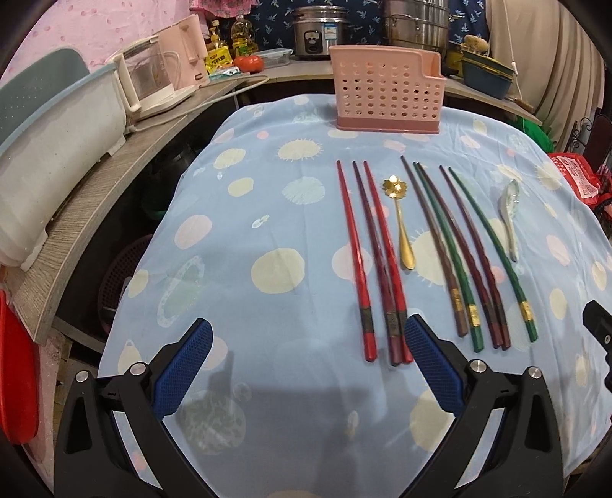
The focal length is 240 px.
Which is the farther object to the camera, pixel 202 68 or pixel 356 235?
pixel 202 68

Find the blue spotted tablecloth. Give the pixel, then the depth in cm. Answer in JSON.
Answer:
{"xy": [267, 214], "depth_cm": 24.4}

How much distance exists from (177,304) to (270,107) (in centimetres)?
39.1

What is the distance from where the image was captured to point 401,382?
5.26 inches

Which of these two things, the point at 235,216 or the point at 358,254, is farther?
the point at 235,216

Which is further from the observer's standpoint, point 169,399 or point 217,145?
point 217,145

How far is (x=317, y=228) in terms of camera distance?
0.227 metres

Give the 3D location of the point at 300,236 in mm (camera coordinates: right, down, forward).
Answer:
(-6, -12, 223)

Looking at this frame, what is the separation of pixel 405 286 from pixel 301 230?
10.9 centimetres

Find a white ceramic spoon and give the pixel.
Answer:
(511, 214)

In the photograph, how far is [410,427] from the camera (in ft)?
0.362

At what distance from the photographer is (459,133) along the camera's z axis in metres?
0.333

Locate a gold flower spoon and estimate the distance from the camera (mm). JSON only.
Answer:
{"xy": [402, 226], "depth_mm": 217}

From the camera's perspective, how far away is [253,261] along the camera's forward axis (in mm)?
209

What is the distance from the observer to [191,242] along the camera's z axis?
230mm

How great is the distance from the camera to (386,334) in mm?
158

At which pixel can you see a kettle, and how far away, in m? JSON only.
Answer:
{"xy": [152, 77], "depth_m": 0.377}

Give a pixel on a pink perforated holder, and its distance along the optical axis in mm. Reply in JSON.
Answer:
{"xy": [386, 91], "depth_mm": 292}

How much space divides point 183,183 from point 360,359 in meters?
0.333

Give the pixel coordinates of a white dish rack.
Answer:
(50, 153)

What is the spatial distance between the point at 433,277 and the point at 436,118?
0.308 metres

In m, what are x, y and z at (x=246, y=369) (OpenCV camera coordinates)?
(-0.043, 0.086, 0.149)

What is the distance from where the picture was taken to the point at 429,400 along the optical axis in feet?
0.395
